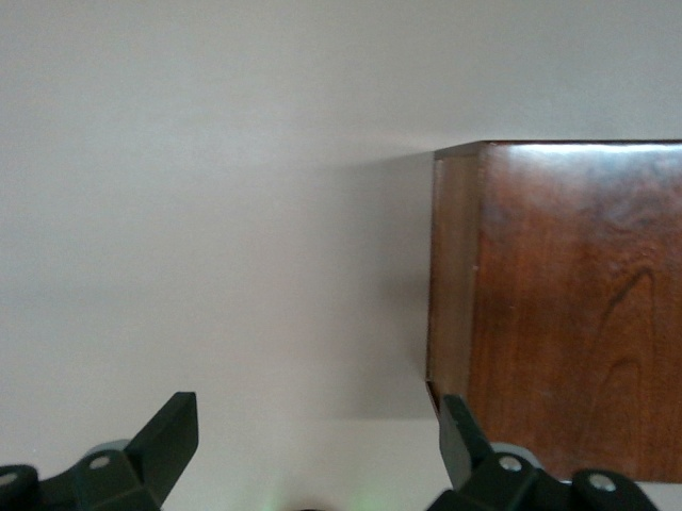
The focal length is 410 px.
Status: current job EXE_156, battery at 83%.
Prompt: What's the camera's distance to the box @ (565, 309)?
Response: Seen from the camera, the box @ (565, 309) lies at a depth of 385 mm.

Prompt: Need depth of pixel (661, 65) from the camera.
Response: The distance from the camera to pixel (661, 65) is 539 mm.

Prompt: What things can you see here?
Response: I can see a reddish-brown wooden box-like object, a plain pale surface and two black gripper fingers.

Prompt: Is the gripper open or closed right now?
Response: The gripper is open, with its two fingers spread apart.

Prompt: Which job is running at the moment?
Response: EXE_156

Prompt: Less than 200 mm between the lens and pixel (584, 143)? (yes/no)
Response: no

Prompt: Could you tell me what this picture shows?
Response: It shows a close view of a glossy, boxy wooden object against a plain pale surface, with a robot gripper's dark fingers poking in from the bottom.

